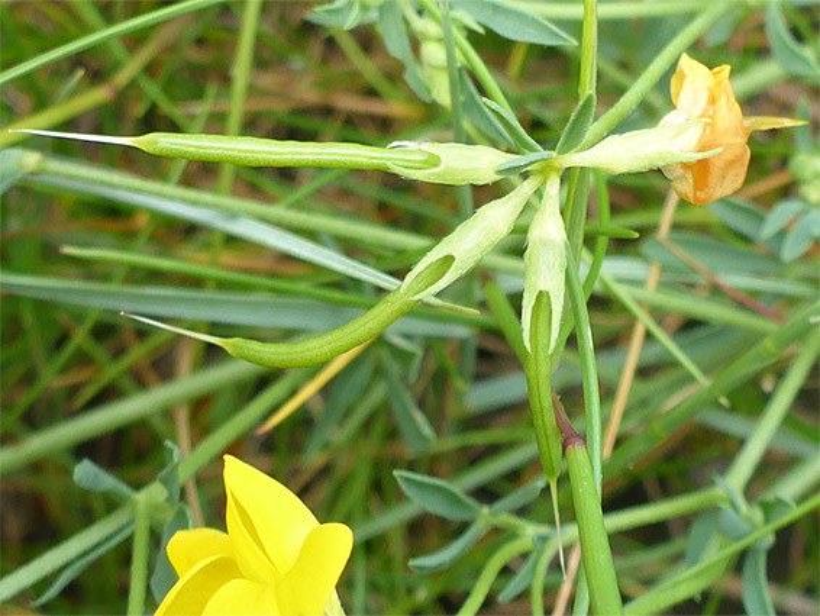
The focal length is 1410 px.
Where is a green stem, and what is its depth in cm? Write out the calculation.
Pixel: (587, 368)
Edge pixels: (570, 252), (599, 496)
Size in pixels = sqrt((599 - 570)^2 + (496 - 252)^2) = 246 px
Physical size: about 1.4 cm
Depth = focal length * physical size / size in pixels = 1410 * 1.4 / 246 = 8.0 cm
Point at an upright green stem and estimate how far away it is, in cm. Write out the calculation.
Pixel: (588, 521)
Edge pixels: (557, 399), (609, 613)
Size in pixels = sqrt((609 - 557)^2 + (613 - 399)^2) = 220 px
Physical size: about 1.2 cm
Depth = focal length * physical size / size in pixels = 1410 * 1.2 / 220 = 7.7 cm
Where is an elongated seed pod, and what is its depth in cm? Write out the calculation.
Pixel: (323, 152)
Edge pixels: (23, 131), (515, 157)
Size in pixels = sqrt((515 - 23)^2 + (157 - 131)^2) = 493 px
Physical size: about 2.5 cm
Depth = focal length * physical size / size in pixels = 1410 * 2.5 / 493 = 7.2 cm
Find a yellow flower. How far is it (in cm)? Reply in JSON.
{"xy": [258, 555], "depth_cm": 7.7}
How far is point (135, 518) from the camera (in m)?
0.101
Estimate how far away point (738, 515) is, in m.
0.104
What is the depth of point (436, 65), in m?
0.098
